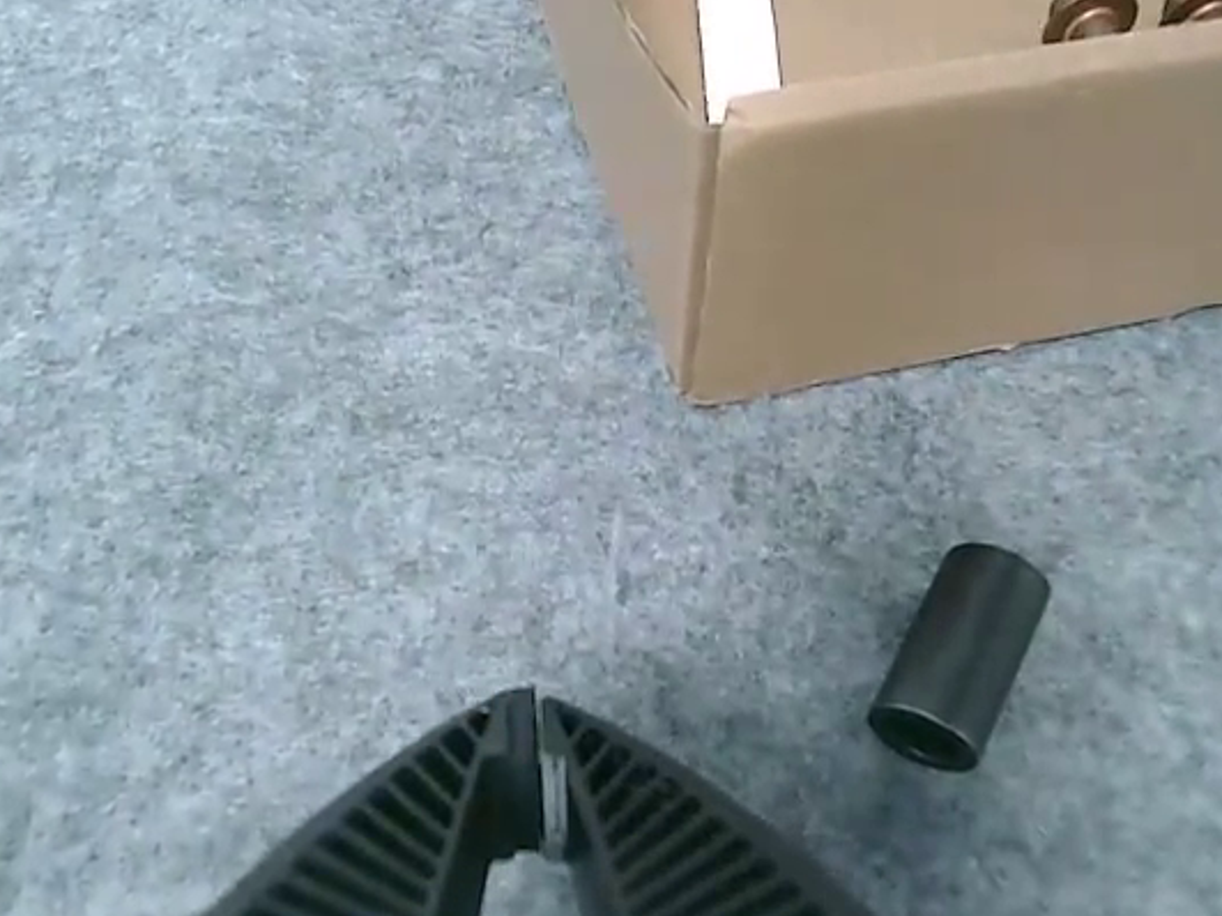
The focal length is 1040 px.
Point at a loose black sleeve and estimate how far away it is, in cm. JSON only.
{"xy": [963, 659], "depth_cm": 16.3}
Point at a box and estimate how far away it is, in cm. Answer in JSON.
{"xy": [976, 210], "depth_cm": 17.2}
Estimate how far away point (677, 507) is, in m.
0.193
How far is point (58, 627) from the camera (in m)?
0.180
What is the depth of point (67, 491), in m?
0.193
